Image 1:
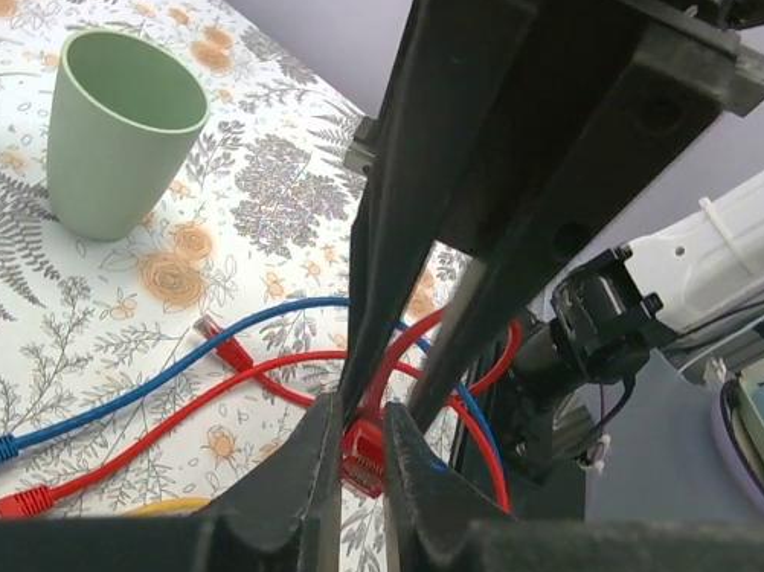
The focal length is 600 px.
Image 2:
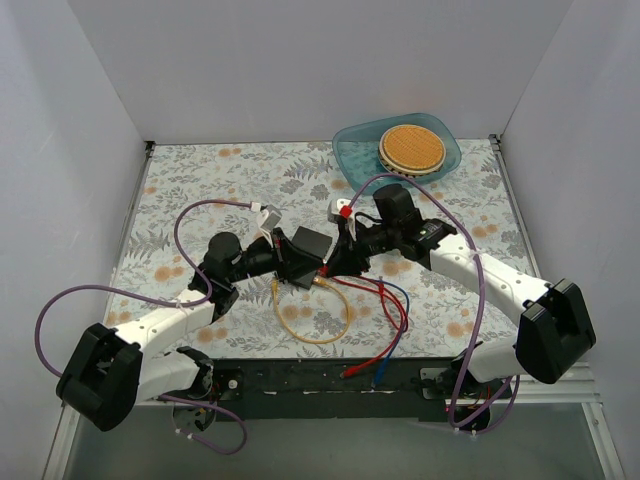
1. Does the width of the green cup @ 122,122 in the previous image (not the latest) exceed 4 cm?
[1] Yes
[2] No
1
